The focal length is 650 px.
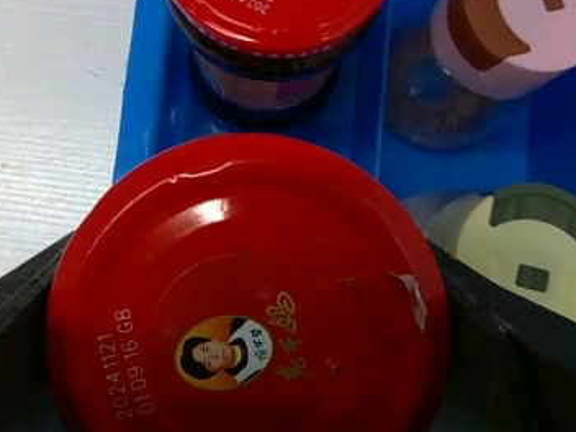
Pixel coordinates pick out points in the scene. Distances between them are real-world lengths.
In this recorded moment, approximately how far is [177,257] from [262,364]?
0.070ft

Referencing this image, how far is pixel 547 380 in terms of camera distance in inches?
3.01

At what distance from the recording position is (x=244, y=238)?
103 millimetres

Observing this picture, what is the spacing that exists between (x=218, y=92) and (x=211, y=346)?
0.494 ft

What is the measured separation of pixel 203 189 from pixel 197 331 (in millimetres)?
22

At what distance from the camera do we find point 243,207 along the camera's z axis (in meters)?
0.104

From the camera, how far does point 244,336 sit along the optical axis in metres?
0.104

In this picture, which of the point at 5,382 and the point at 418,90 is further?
the point at 418,90

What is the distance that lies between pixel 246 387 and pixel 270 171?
0.034 m

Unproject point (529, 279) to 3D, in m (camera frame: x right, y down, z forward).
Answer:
(0.068, 0.017, 0.189)

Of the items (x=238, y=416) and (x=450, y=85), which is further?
(x=450, y=85)

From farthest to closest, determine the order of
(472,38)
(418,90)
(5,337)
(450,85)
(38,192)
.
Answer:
(38,192)
(418,90)
(450,85)
(472,38)
(5,337)

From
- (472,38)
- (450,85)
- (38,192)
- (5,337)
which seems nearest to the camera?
(5,337)

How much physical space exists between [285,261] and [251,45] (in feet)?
0.255

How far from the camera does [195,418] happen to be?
0.104 meters

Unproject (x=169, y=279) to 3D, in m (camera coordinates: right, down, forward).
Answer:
(-0.019, 0.010, 0.103)

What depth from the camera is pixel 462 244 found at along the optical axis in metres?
0.189

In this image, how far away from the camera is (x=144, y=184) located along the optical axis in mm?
103

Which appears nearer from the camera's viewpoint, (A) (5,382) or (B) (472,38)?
(A) (5,382)

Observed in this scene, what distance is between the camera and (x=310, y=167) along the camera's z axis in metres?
0.105

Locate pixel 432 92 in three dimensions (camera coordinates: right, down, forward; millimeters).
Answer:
(54, -46, 242)

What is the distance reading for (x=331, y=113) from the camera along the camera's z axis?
0.972 feet

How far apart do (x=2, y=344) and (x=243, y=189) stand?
1.68 inches
